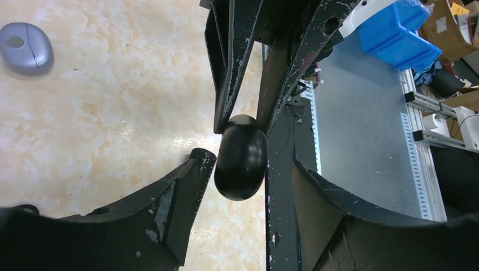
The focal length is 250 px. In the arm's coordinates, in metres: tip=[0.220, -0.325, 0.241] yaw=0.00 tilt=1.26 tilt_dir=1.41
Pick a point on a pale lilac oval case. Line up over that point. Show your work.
Pale lilac oval case: at (25, 44)
Going straight down, the gripper lands at: (171, 199)
Gap right in the picture ≈ -0.193 m
Gap up in the picture ≈ 0.165 m
Picture right, in the arm's axes = (cos(yaw), sin(yaw)) = (cos(0.00), sin(0.00)) = (1.000, 0.000)
Picture up, in the arm's axes = (-sin(yaw), cos(yaw)) = (0.000, 1.000)
Move = gap right × picture right + gap up × picture up = -0.193 × (1.000, 0.000) + 0.165 × (0.000, 1.000) = (-0.193, 0.165) m
Goal = tip + move = (0.220, -0.325) + (-0.193, 0.165) = (0.027, -0.160) m
Distance to move = √((-0.193)² + 0.165²) = 0.254 m
Lined up already (within 0.02 m)? 0.254 ≥ 0.02, so no
